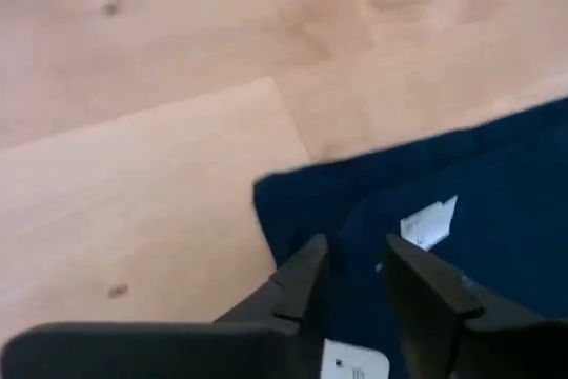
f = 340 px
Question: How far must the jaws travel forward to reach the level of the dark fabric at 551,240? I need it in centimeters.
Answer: 8 cm

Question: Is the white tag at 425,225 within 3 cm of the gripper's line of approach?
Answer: no

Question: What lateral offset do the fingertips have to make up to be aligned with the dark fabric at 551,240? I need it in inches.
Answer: 5 in right

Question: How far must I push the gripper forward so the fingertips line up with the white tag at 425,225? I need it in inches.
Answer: 2 in

